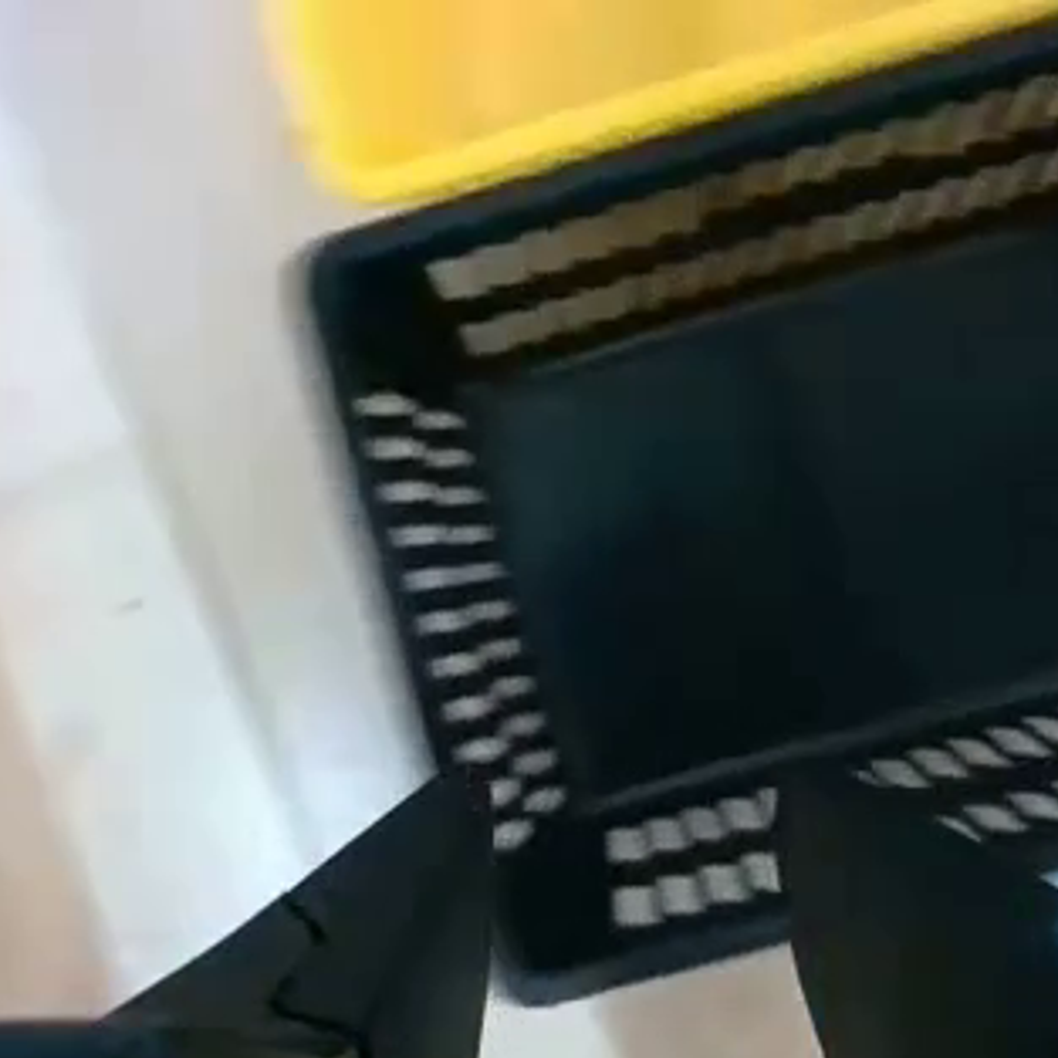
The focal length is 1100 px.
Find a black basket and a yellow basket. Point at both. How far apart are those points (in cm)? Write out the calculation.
Black basket: at (938, 454), depth: about 20.0 cm
Yellow basket: at (464, 96), depth: about 20.1 cm
Gap across the image: about 10.9 cm
Depth gap = 20.1 - 20.0 = 0.1 cm
Distance = sqrt(gap across the image^2 + depth gap^2) = sqrt(10.9^2 + 0.1^2) = 10.9 cm
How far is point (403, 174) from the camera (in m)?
0.15
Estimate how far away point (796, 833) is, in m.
0.10
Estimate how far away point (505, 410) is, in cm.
20.5
